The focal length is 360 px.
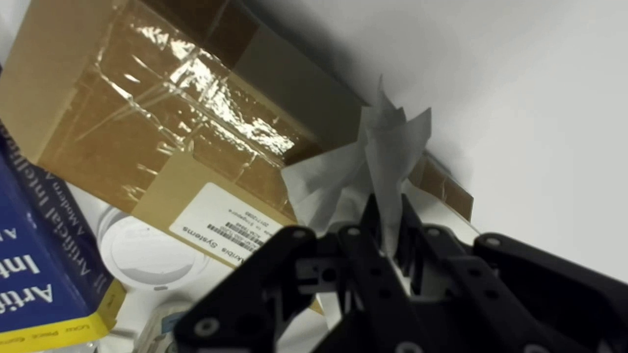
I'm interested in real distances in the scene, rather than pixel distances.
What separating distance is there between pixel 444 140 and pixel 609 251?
8.73 inches

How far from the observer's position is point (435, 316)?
88 mm

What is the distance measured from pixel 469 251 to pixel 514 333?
4.7 centimetres

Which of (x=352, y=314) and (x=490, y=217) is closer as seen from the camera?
(x=352, y=314)

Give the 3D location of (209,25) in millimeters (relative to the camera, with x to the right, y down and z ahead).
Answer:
(-53, -75, 178)

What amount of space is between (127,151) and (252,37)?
0.093m

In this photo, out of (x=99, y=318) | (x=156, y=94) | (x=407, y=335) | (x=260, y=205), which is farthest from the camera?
(x=99, y=318)

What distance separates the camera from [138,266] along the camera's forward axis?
280mm

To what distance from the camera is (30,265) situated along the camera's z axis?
0.238 metres

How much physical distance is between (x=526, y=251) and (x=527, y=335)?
0.047 meters

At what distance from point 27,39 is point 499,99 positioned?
29.2 centimetres

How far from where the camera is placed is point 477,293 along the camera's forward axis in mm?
86

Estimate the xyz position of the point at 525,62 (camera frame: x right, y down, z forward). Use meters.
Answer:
(0.147, -0.082, 0.254)

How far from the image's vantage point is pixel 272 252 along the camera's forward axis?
0.371 ft

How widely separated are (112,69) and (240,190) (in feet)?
0.297

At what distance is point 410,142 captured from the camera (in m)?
0.154

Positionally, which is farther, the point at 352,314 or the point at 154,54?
the point at 154,54

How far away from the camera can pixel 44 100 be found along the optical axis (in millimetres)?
187

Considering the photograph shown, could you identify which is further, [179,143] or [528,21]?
[528,21]

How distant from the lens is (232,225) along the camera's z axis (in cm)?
23.0

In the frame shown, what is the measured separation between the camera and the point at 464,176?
29.6cm

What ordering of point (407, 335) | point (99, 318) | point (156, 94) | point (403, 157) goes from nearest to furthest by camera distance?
point (407, 335)
point (403, 157)
point (156, 94)
point (99, 318)

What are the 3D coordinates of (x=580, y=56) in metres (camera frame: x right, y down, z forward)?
(0.186, -0.085, 0.254)
